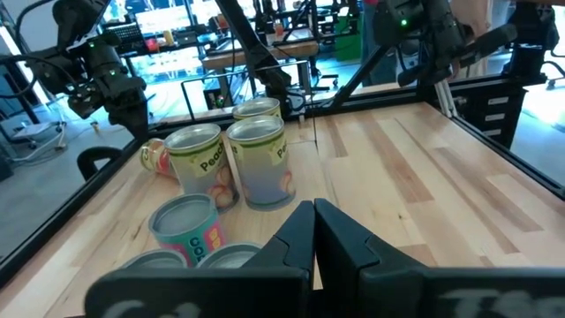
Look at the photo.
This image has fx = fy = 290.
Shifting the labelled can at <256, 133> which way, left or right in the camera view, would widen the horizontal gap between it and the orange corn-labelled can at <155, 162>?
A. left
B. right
B

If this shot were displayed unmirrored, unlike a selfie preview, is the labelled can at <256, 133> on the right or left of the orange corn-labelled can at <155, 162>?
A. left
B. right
B

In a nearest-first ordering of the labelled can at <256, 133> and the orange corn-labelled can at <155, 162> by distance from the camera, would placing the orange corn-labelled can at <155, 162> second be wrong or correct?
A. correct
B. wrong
A

